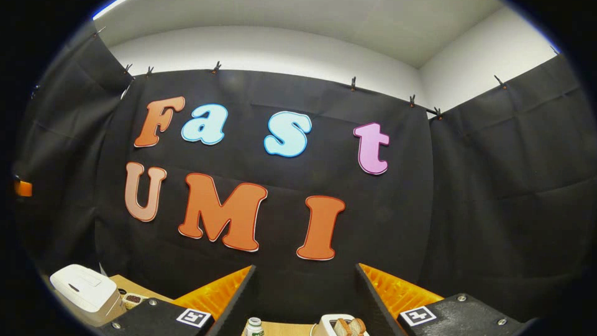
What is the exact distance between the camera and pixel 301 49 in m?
1.635

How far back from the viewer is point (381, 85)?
1.683 metres

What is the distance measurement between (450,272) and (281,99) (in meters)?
1.195

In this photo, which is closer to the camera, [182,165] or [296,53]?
[182,165]

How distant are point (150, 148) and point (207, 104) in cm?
39.1

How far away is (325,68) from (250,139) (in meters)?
1.277

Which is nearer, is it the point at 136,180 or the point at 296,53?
the point at 136,180

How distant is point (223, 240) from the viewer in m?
0.701

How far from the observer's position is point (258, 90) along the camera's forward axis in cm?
93.5

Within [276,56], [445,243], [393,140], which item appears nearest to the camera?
[445,243]

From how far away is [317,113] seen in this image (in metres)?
0.912

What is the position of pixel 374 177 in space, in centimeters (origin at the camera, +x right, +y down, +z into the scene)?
(33.7, 4.7, 82.6)

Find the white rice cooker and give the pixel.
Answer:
[85,292]

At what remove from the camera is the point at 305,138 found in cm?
86.1

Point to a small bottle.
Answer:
(255,335)

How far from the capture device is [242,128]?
0.856m

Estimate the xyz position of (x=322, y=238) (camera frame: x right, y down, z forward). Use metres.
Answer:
(0.092, 0.314, 0.731)

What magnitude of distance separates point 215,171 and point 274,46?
1.574 metres

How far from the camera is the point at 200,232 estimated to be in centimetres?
70.4
